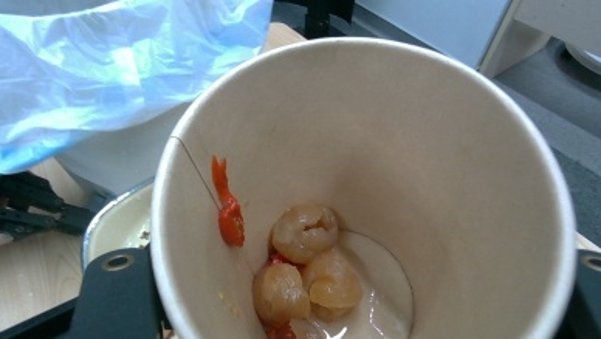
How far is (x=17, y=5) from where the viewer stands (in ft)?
0.965

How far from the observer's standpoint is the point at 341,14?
1564mm

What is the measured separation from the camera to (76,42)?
188 mm

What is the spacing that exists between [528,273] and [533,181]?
0.019 m

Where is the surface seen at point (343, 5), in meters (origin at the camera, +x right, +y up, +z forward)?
(0.195, 0.748, 1.529)

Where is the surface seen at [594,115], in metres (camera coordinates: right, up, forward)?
(1.210, 0.224, 1.363)

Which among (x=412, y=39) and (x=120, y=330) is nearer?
(x=120, y=330)

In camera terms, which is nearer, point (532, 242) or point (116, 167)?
point (532, 242)

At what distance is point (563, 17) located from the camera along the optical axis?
44.11 inches

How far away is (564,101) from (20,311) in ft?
5.996

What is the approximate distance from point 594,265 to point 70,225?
0.392m

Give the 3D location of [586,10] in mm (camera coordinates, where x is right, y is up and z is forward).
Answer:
(915, 511, 1063)

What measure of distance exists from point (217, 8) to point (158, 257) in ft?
0.757

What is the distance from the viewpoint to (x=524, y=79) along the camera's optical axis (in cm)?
151.0

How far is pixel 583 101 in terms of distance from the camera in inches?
55.86

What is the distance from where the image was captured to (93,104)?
19.8 cm

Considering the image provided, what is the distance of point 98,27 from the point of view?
0.191m

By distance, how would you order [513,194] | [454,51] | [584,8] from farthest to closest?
[454,51]
[584,8]
[513,194]

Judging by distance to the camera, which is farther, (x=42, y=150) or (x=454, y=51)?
(x=454, y=51)

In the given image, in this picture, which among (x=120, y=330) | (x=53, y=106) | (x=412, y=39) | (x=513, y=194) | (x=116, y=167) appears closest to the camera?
(x=120, y=330)

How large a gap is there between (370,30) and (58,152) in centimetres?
177.6

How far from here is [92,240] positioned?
8.85 inches

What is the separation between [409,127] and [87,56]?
18.6 centimetres
